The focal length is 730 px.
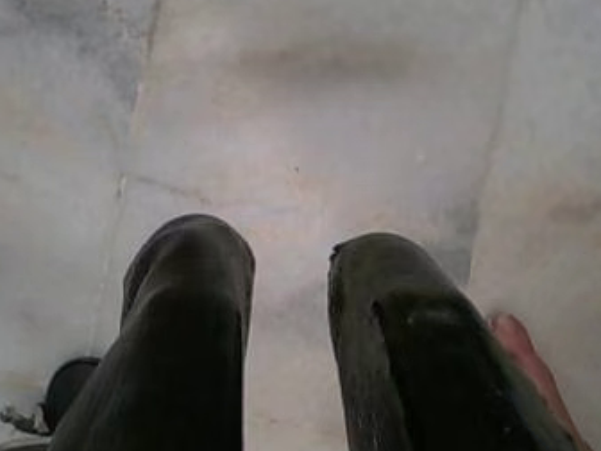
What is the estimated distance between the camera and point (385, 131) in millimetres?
683

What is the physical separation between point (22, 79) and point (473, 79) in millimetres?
419

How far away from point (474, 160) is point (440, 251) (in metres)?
0.092

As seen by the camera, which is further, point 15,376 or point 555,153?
point 555,153

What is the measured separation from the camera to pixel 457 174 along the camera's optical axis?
2.273 feet

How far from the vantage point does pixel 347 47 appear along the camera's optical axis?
0.679 m

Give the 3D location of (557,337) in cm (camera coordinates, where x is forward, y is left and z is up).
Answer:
(70.6, -24.0, -10.6)

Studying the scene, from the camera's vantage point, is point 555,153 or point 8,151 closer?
point 8,151

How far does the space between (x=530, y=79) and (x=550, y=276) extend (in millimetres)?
188

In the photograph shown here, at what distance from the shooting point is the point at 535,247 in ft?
2.308

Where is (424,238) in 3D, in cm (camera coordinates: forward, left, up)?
(68.8, -11.4, -1.3)

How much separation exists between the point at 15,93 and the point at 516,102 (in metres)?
0.467

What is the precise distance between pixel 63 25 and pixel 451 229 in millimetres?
406

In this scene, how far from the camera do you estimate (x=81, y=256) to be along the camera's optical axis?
0.639m

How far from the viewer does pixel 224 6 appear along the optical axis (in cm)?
66.2

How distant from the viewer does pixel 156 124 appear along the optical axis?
65.1 centimetres

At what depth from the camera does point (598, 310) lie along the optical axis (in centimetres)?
71.2

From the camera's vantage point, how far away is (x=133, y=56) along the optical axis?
64.9 centimetres

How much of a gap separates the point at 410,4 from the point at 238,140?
0.682 feet

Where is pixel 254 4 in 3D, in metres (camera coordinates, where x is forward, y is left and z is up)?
(0.666, 0.044, 0.205)
